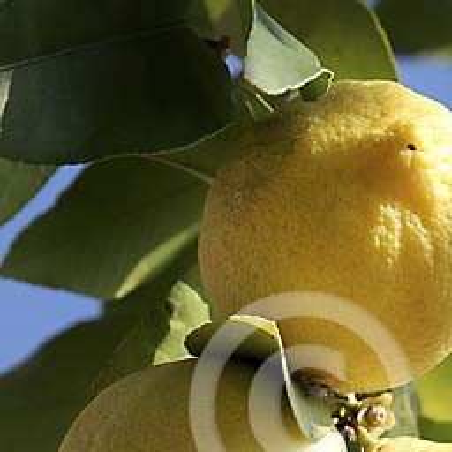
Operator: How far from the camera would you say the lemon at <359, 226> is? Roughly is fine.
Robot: Its depth is about 0.44 metres.
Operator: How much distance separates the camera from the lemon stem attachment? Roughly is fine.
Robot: Approximately 0.50 metres.
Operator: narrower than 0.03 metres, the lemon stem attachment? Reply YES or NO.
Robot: YES.
